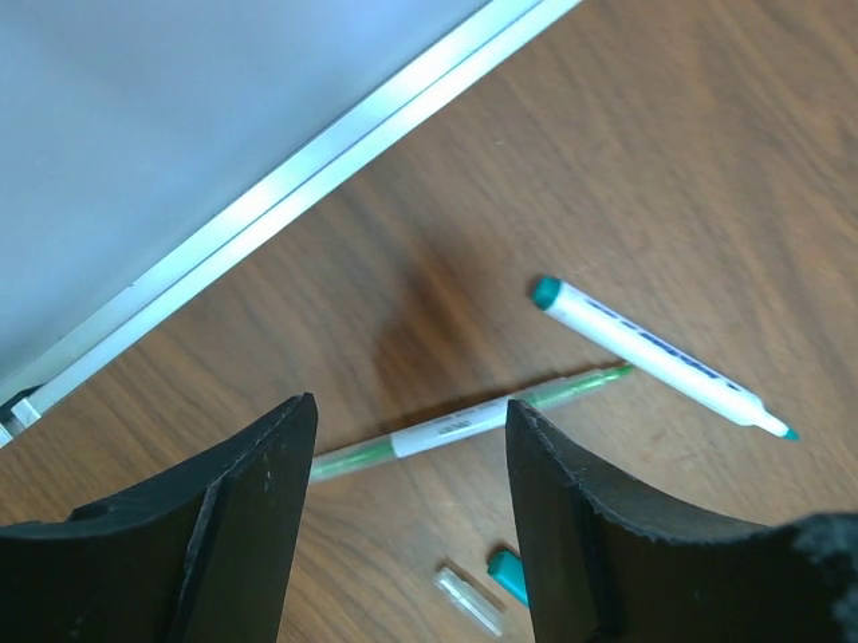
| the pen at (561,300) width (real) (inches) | 0.5 |
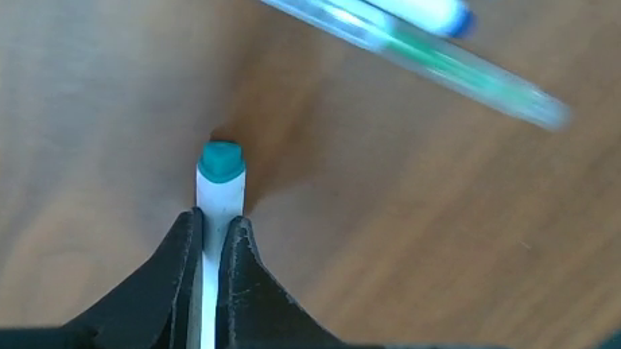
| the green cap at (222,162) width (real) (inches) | 0.5 |
